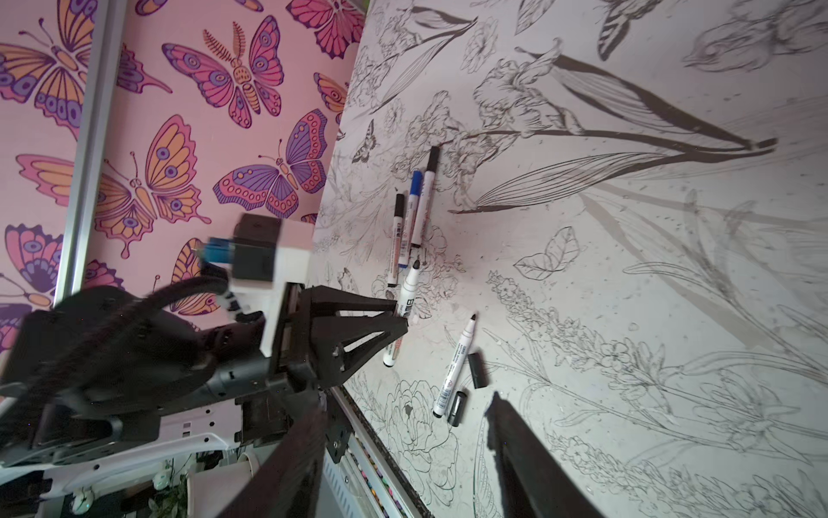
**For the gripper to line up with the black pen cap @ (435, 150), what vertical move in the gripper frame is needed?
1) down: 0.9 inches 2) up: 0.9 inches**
2) up: 0.9 inches

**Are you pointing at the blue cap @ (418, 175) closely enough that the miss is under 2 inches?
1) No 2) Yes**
2) Yes

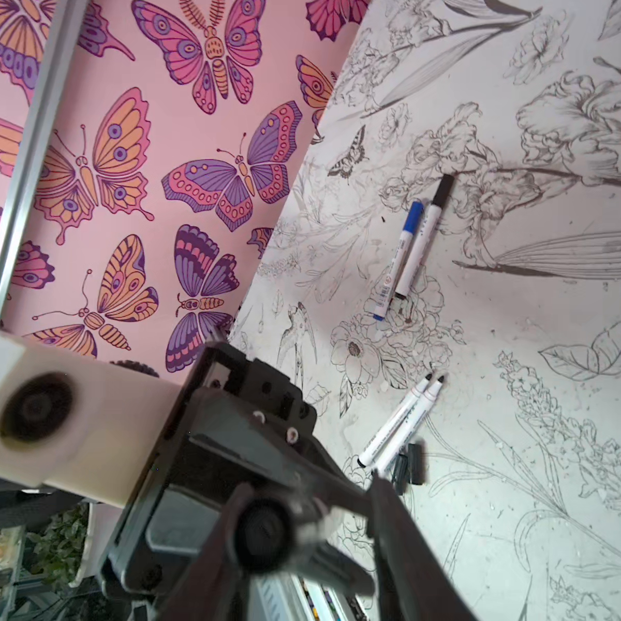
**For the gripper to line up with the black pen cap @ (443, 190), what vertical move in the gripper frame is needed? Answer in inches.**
Up: 0.7 inches

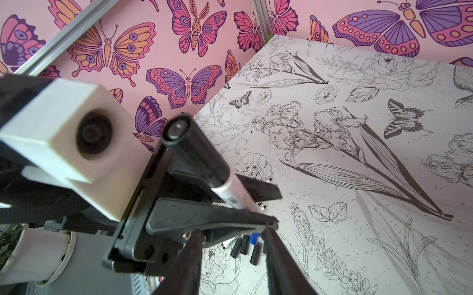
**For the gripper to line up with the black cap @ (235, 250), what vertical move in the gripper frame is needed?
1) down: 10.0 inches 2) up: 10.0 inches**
1) down: 10.0 inches

